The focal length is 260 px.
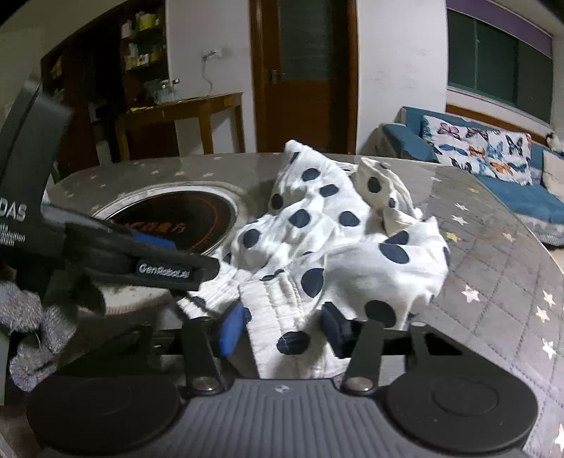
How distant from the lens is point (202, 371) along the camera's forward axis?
0.203 feet

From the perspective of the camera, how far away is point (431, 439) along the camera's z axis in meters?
0.03

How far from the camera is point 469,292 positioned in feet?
0.67

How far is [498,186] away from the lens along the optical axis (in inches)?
51.73

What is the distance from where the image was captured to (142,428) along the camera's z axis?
3.7cm

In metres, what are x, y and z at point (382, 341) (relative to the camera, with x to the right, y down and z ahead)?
(0.033, 0.031, 0.077)

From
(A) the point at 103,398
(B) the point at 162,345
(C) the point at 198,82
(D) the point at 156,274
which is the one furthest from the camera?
(C) the point at 198,82

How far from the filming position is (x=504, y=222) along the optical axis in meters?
0.32

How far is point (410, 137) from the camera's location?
1535 mm

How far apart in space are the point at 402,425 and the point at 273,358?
0.10 meters

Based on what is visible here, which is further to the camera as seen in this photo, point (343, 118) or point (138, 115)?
point (343, 118)

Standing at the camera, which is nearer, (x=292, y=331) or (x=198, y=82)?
(x=292, y=331)

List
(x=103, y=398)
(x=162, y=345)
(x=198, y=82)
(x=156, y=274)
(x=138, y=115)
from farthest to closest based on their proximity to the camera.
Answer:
(x=198, y=82) → (x=138, y=115) → (x=156, y=274) → (x=162, y=345) → (x=103, y=398)

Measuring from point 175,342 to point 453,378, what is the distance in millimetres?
87

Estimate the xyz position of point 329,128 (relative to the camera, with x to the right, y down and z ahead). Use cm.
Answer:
(42.8, -106.9, 218.4)

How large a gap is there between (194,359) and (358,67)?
7.522ft

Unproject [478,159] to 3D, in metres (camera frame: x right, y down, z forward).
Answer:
(1.492, -0.661, 1.498)

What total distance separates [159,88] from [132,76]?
758 millimetres

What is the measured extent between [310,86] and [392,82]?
721 mm

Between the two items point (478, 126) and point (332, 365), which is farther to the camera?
point (478, 126)

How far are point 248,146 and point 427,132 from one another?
155.9 cm

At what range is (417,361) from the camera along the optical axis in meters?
0.06

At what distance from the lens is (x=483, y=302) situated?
191mm
